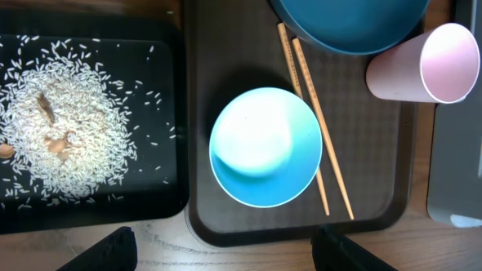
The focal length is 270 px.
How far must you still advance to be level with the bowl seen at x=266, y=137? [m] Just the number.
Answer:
0.212
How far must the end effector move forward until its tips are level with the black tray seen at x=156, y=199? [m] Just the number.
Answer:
0.164
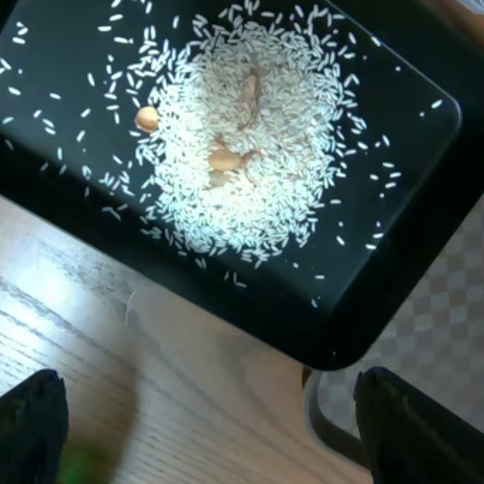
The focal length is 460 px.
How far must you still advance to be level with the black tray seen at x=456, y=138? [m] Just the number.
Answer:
0.202
